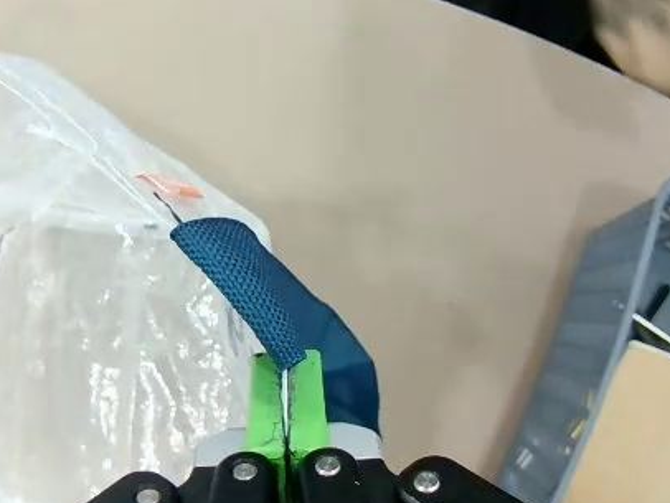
Q1. How far is the spot at pixel (223, 258) from me, looking through this camera (inches)? Digits only.
A1. 5.5

Q2. Is it the spot at pixel (274, 58) or the spot at pixel (251, 292) that's farther from the camera?
A2. spot at pixel (274, 58)

Q3. Length of the straight line joining the spot at pixel (251, 292) and the spot at pixel (616, 488) (inches)? Digits only.
A3. 10.7

Q4. Which is further off, the spot at pixel (616, 488) or the spot at pixel (330, 251)?
A4. spot at pixel (330, 251)

Q5. Please tell me the depth of the spot at pixel (448, 56) as seen from the camera. I need it in inches. Digits only.
A5. 14.4

